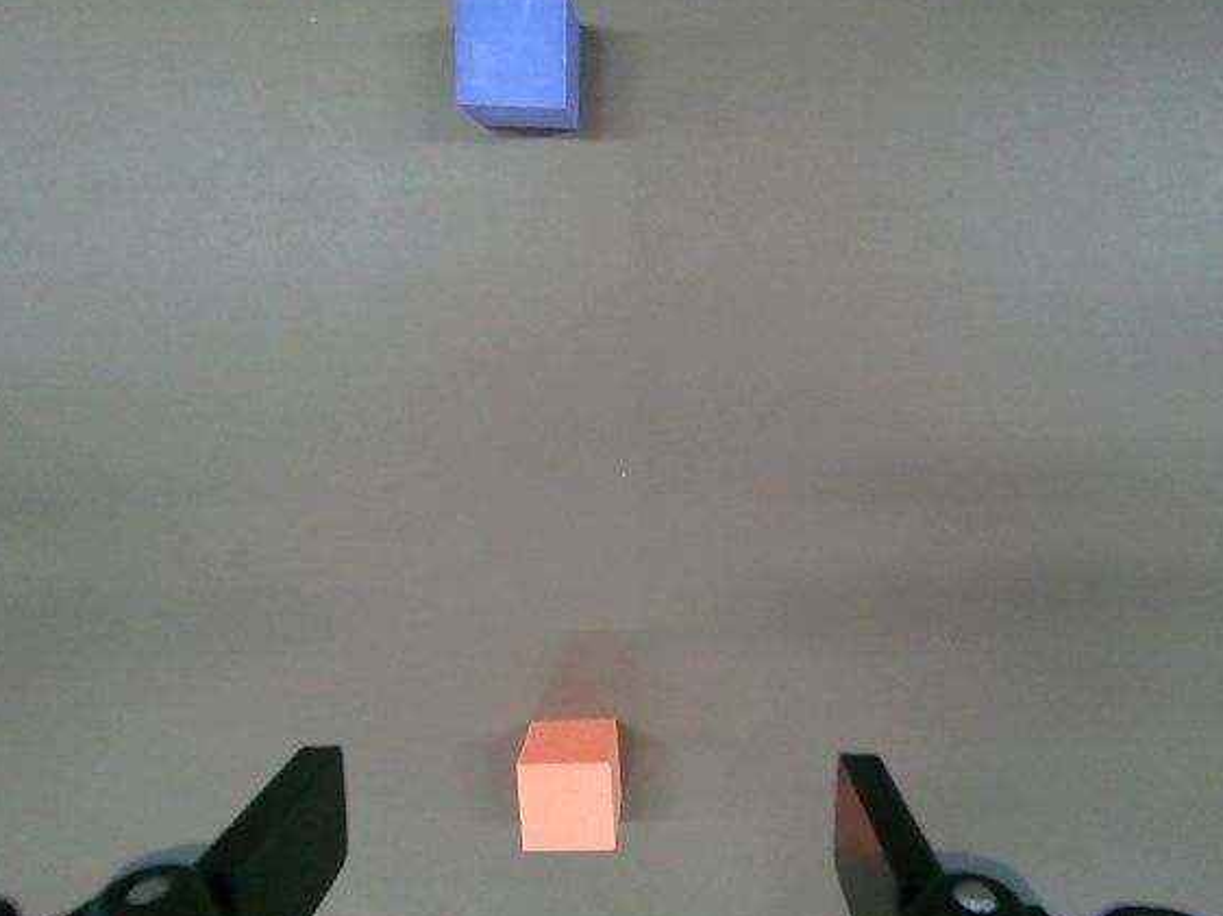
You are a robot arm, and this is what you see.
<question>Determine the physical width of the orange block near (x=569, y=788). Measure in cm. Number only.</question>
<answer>6.7</answer>
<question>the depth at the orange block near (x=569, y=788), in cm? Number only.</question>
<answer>54.2</answer>
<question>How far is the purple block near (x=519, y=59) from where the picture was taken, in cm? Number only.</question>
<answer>44.8</answer>
